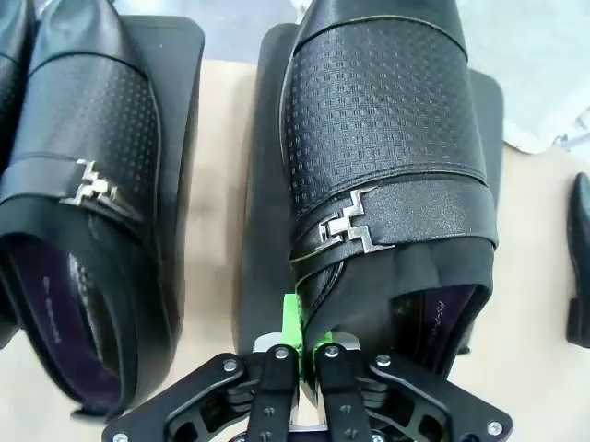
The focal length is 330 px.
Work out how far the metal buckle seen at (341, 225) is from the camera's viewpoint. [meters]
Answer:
Its depth is about 0.11 m.
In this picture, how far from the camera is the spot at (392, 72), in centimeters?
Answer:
Its depth is about 11 cm.
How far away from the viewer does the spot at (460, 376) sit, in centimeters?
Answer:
It's roughly 33 cm from the lens.
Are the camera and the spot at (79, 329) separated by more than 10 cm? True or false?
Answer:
true
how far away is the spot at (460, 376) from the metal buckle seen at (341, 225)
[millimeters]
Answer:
My estimate is 340 mm.
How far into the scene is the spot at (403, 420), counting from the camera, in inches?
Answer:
It's 4 in away.
